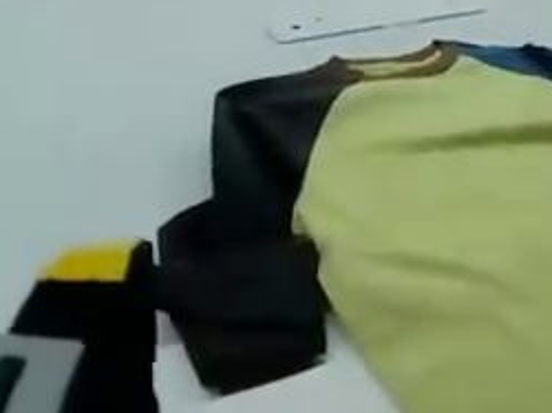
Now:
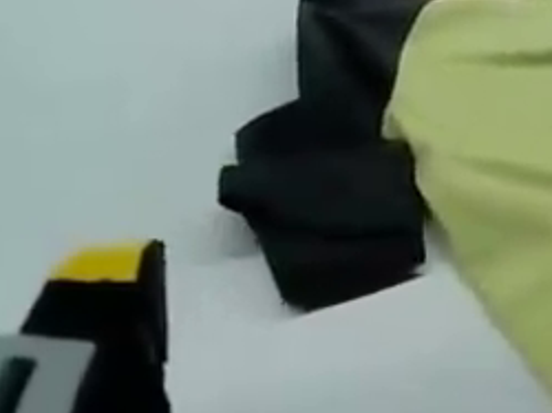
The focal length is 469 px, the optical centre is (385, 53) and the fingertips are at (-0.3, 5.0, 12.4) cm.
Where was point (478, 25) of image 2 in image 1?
[392, 111]
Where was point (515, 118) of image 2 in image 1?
[420, 207]
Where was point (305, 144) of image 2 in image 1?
[217, 243]
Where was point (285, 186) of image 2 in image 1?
[197, 284]
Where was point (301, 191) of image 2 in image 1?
[211, 288]
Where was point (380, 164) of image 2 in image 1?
[286, 261]
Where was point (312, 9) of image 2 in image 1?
[227, 106]
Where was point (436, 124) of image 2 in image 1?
[342, 218]
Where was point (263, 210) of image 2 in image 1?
[178, 307]
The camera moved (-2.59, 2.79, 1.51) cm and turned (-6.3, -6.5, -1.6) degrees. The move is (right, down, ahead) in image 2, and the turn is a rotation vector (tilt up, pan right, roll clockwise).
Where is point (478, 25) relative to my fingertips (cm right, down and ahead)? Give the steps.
Same point in image 1: (392, 111)
Lens distortion: small
Without the rotation = (392, 111) rotated by (6.3, 6.5, 1.6) degrees = (444, 60)
Parallax in y = 60 - 25 = 35 px
Pixels from centre = 60 - 53 = 7 px
Depth = (focal length · move down - pixels from centre · move ahead) / parallax = (469 · 2.79 - 7 · 1.51) / 35 = (1308.51 - 10.57) / 35 = 1297.94 / 35 = 37.1 cm
Right of the camera = (x - centre x) · depth / focal length = (478 - 385) · 37.1 / 469 = 7.4 cm
Down from the camera = (y - centre y) · depth / focal length = (25 - 53) · 37.1 / 469 = -2.2 cm
Offset = (right, down, depth) - fingertips = (7.4, -2.2, 37.1) - (-0.3, 5.0, 12.4) = (7.7, -7.2, 24.7) cm
Between the fingers? no
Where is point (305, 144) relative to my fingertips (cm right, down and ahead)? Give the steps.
Same point in image 1: (217, 243)
Lens distortion: too large to triangulate
Depth by eye ≈ 23.9 cm
Right of the camera ≈ -4.2 cm
Down from the camera ≈ 4.8 cm
Offset = (right, down, depth) - fingertips = (-4.2, 4.8, 23.9) - (-0.3, 5.0, 12.4) = (-3.9, -0.2, 11.5) cm
Between the fingers? no
